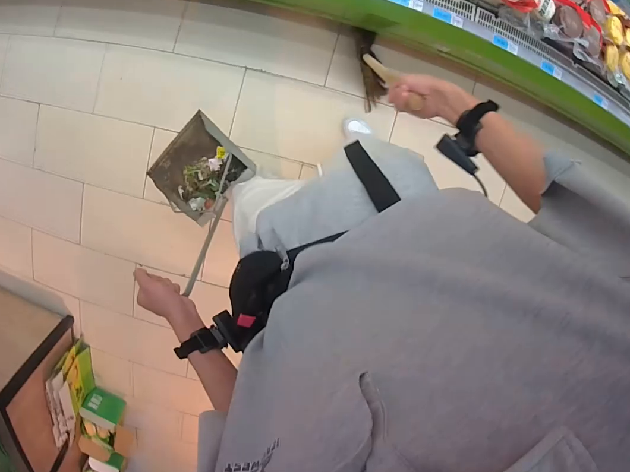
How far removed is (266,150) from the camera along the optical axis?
4.446 feet

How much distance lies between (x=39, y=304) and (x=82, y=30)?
1419 millimetres

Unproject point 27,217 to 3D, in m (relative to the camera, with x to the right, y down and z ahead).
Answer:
(-1.408, -0.048, 1.395)

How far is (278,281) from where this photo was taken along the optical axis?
0.457 m

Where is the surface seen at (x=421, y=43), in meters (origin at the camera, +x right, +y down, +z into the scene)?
(0.366, -0.637, 1.071)

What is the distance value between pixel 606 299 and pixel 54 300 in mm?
2116

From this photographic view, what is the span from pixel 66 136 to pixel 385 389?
1.662m

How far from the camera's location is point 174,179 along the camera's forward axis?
1.095 metres

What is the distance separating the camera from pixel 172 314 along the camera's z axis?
1.736 ft

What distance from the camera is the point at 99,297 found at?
156.9 centimetres

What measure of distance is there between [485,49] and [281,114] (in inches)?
30.18

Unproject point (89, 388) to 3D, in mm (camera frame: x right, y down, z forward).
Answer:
(-1246, 901, 1653)

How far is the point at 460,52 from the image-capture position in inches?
40.05

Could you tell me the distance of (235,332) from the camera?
57.1 centimetres

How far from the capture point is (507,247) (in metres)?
0.234

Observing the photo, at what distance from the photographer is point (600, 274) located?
0.169 metres
